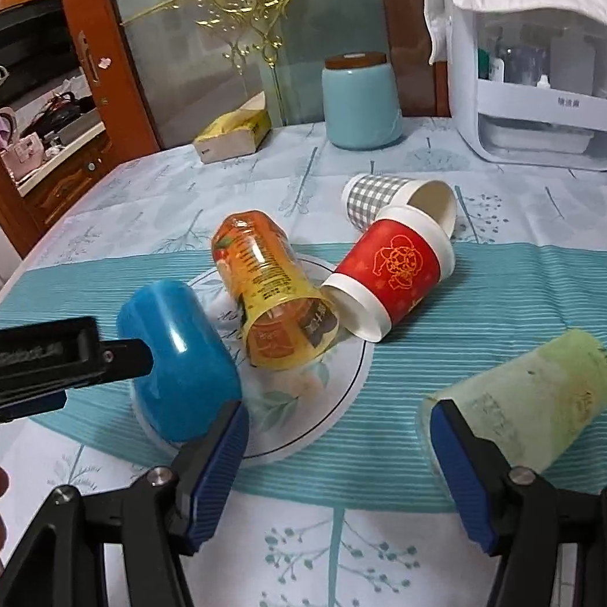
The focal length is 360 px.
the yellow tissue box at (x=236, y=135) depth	49.3 cm.
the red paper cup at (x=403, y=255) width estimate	5.7 cm.
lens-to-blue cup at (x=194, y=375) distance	18.7 cm.
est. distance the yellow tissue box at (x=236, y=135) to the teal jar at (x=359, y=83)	21.4 cm.
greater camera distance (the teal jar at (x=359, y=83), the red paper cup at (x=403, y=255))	The teal jar.
